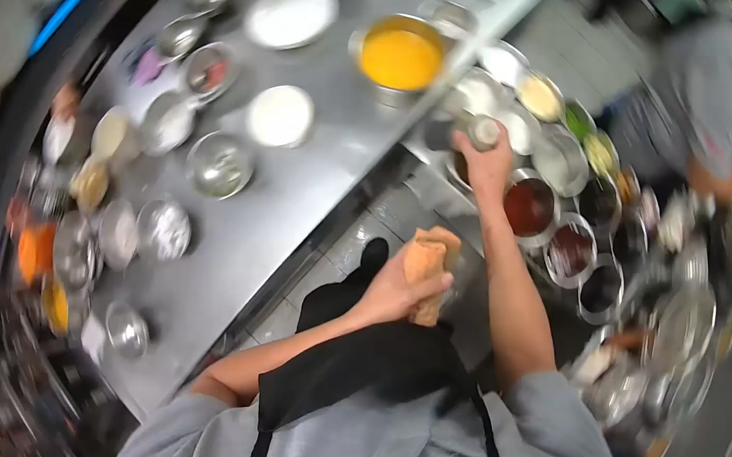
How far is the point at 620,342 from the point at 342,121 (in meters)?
1.041

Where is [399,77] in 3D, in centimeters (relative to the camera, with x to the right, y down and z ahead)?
(7.3, -32.7, 64.5)

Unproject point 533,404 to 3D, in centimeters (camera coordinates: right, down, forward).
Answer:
(18.6, 20.0, 28.6)

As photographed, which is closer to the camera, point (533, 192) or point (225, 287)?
point (225, 287)

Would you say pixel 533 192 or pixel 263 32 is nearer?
pixel 263 32

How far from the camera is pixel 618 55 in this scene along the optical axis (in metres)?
1.506

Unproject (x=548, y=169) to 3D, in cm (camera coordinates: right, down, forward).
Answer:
(45.4, -14.0, 69.8)

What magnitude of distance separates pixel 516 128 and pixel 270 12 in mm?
713

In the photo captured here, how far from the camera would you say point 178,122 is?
2.226ft

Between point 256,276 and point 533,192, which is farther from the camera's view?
point 533,192

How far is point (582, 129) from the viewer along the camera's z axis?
0.676 m

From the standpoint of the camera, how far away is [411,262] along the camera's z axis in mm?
389

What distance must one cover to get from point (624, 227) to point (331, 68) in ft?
3.133

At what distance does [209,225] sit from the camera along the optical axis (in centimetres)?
72.2

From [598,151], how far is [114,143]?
1333 millimetres

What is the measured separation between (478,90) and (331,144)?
40.9 cm

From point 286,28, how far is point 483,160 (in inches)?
23.32

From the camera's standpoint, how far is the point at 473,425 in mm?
231

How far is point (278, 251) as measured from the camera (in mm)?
711

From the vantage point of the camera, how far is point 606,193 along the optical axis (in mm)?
674

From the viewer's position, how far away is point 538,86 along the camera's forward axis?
671 mm
